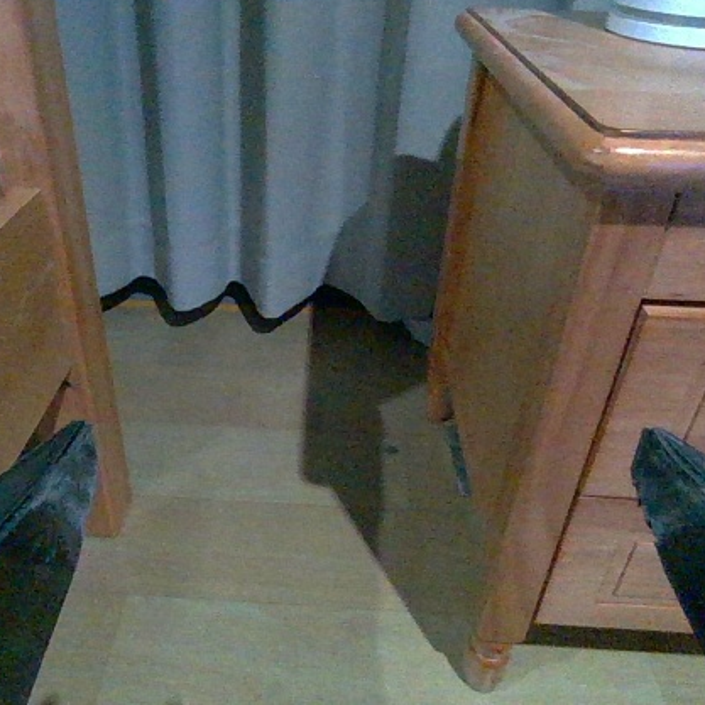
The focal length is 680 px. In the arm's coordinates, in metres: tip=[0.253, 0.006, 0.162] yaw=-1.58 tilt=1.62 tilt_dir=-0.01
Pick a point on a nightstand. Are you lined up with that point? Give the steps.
Nightstand: at (557, 283)
Going straight down, the gripper lands: below the picture
Gap right in the picture ≈ 0.143 m
Gap up in the picture ≈ 0.275 m
Picture right, in the arm's axes = (cos(yaw), sin(yaw)) = (cos(-1.58), sin(-1.58)) = (-0.009, -1.000)
Picture up, in the arm's axes = (-sin(yaw), cos(yaw)) = (1.000, -0.009)
Move = gap right · picture right + gap up · picture up = 0.143 · (-0.009, -1.000) + 0.275 · (1.000, -0.009) = (0.274, -0.145) m
Goal = tip + move = (0.253, 0.006) + (0.274, -0.145) = (0.527, -0.139) m
Length of the move = √(0.274² + (-0.145)²) = 0.310 m
Lined up (within 0.02 m)? 0.310 ≥ 0.02, so no
